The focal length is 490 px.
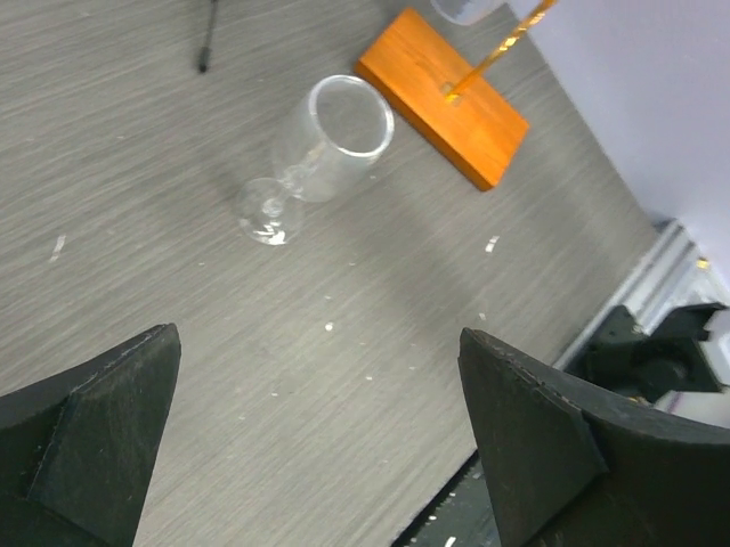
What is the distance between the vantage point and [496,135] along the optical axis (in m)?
0.606

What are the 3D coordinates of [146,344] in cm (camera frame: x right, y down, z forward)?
(-5.5, 1.8, 11.9)

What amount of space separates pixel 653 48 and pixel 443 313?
0.469 metres

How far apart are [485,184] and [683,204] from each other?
14.43 inches

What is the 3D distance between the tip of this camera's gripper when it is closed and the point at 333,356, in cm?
31.9

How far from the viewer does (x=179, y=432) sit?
1.257ft

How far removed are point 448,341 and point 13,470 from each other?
1.582 ft

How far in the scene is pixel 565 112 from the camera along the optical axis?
714 mm

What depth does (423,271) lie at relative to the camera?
532 mm

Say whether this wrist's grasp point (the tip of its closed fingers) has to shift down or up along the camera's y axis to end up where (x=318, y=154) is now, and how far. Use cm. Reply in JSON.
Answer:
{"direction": "up", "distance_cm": 9.4}

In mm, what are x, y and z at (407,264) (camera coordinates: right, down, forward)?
(44, -9, 525)

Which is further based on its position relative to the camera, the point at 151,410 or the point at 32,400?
the point at 151,410

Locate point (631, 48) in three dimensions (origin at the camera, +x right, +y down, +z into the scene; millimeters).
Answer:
(356, -303, 687)

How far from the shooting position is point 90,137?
0.404 m

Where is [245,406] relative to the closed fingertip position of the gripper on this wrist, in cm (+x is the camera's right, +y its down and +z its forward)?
(-8.7, 9.4, 26.4)

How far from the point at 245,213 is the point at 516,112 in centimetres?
37.9

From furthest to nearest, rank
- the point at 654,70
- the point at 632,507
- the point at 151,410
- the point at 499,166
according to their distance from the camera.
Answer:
the point at 654,70, the point at 499,166, the point at 151,410, the point at 632,507

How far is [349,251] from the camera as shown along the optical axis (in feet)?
1.628

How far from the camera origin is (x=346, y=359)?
467mm

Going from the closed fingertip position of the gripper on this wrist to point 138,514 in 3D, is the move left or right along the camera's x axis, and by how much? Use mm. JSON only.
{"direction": "left", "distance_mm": 40}

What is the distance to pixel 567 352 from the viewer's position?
0.601m

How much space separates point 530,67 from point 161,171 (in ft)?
1.750

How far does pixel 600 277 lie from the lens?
663mm

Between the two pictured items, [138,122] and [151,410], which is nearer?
[151,410]

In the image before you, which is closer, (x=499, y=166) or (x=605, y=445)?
(x=605, y=445)

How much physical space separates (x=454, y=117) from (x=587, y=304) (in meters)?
0.288

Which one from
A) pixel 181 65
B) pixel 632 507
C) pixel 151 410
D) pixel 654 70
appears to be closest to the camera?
pixel 632 507
